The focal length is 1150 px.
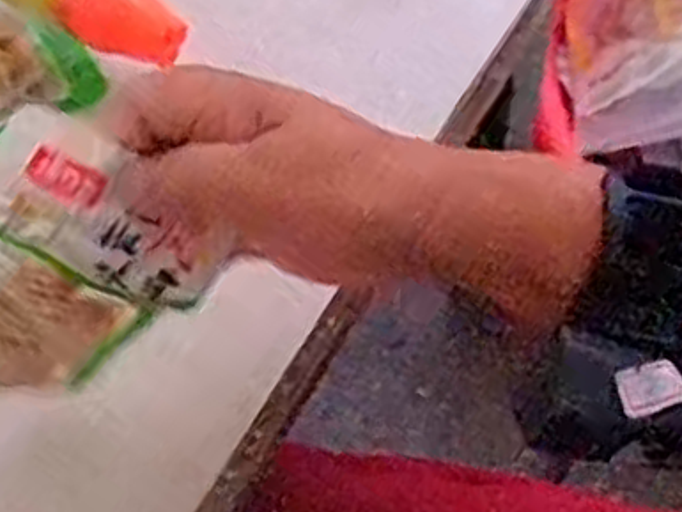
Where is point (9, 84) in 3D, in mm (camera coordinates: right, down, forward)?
(-140, -73, 493)

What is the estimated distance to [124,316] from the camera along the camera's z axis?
373 mm

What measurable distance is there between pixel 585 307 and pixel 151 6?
0.221m

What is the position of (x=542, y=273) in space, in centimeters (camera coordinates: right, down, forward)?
(6.1, 0.5, 34.5)

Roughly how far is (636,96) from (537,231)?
476mm

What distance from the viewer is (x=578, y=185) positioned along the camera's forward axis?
353mm

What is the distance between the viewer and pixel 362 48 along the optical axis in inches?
19.75

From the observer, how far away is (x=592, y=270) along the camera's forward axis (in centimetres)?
34.7

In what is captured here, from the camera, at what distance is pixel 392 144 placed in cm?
34.7

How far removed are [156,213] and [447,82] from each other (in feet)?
0.619

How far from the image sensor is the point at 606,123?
2.589 ft

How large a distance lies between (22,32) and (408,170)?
8.95 inches

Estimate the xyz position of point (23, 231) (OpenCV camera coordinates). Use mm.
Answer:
(-94, -7, 345)

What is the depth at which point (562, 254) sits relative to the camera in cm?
34.6

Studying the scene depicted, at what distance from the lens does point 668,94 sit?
776 mm

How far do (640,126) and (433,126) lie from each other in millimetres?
331

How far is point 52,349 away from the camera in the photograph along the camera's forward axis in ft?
1.235

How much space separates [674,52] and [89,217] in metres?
0.553
